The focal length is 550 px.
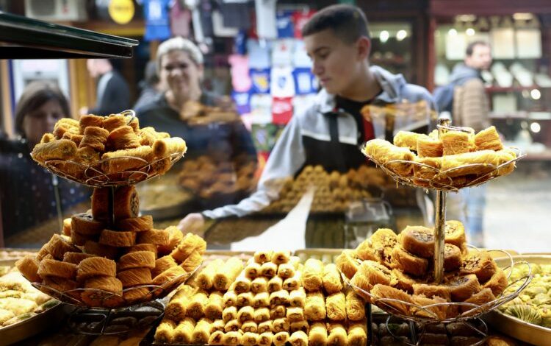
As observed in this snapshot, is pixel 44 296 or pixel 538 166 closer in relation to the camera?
pixel 44 296

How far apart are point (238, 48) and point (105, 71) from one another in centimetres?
96

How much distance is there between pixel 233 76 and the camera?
149 inches

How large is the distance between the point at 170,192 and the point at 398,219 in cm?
156

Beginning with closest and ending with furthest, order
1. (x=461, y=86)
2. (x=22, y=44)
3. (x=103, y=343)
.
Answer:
1. (x=22, y=44)
2. (x=103, y=343)
3. (x=461, y=86)

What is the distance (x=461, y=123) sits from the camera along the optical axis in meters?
3.66

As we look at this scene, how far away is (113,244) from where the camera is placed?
5.67 feet

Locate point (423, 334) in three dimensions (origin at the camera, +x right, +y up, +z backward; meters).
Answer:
(0.45, -0.49, -1.67)

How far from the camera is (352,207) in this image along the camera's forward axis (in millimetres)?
3766

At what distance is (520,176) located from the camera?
4.01 metres

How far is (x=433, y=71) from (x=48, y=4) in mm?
2689

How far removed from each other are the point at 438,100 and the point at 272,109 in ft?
3.62

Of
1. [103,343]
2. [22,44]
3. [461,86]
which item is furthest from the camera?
[461,86]

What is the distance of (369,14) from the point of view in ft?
12.0

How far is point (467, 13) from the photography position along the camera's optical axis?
3.74 m

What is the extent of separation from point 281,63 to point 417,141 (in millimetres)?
2309

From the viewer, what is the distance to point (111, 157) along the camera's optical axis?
160 cm

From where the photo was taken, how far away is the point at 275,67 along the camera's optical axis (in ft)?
12.3

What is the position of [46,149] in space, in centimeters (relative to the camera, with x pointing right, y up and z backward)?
(-67, 7, -161)

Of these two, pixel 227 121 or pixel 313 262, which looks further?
pixel 227 121

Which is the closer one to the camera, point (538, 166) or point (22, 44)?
point (22, 44)

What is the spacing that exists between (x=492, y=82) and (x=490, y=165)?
2580 mm

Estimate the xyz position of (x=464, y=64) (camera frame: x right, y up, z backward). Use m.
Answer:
(1.27, 0.73, -3.73)
